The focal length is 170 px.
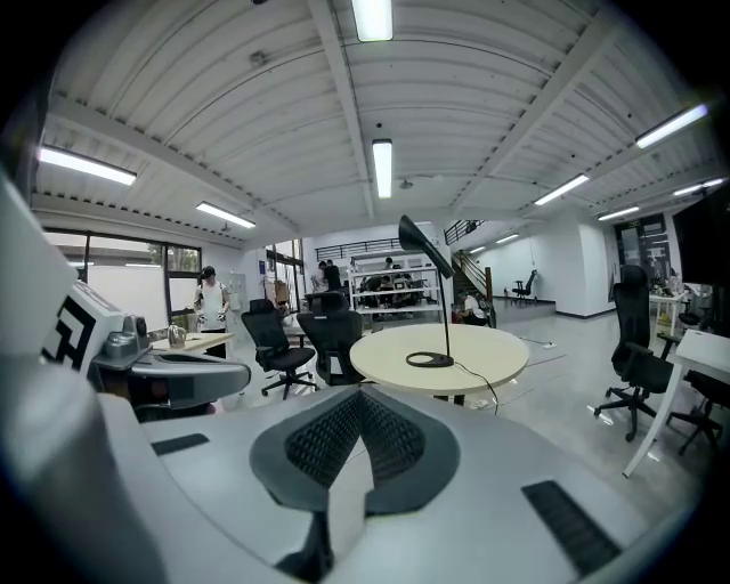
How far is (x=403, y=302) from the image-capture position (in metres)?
4.097

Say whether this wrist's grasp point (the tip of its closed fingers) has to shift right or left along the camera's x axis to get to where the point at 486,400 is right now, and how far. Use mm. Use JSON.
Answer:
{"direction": "right", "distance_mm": 1244}

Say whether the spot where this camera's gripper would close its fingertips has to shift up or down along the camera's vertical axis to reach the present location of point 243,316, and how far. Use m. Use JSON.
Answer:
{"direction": "down", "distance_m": 0.140}

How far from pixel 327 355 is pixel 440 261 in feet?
3.571

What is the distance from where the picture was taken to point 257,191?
239.8cm

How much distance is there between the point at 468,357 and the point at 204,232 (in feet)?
17.925

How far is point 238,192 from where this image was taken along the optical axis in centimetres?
219.6

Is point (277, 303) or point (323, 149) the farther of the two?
point (277, 303)

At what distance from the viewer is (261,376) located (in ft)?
7.728

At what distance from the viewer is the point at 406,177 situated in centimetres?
234.5

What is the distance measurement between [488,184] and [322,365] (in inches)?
164.42

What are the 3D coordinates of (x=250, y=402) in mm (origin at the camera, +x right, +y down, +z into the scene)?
(-1339, 1238, 1709)

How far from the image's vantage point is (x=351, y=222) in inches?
163.83

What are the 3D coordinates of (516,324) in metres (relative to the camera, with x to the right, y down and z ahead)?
(3.774, 0.601, 3.371)

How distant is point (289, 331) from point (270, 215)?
9.732ft

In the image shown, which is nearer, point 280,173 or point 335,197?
point 280,173

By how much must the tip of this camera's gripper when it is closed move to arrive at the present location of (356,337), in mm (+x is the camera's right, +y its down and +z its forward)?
(-27, 222, 1149)

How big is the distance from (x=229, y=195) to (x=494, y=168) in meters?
4.016

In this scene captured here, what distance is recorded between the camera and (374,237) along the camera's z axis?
6.666m

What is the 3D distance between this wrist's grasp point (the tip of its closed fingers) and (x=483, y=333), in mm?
1255

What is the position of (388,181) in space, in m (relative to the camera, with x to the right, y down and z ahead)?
(0.378, -1.636, 2.117)

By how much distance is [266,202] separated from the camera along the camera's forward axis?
110.62 inches

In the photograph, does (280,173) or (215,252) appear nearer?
(280,173)

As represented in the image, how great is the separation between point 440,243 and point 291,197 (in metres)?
3.214

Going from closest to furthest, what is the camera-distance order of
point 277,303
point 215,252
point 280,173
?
point 280,173 < point 215,252 < point 277,303

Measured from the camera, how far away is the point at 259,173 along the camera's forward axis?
1.995m

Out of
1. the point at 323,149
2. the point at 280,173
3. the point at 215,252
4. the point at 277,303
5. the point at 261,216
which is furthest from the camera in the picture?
the point at 277,303
